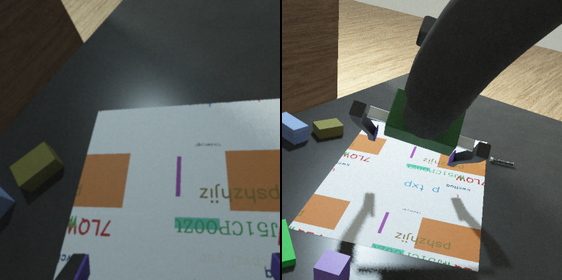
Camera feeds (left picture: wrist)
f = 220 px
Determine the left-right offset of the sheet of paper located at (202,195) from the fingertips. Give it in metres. Something like 0.024 m right.
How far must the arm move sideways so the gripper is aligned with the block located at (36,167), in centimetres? Around 13.1 cm left.
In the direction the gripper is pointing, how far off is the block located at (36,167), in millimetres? I'd say 96 mm.
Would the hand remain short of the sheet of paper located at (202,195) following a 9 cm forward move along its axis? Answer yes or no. no
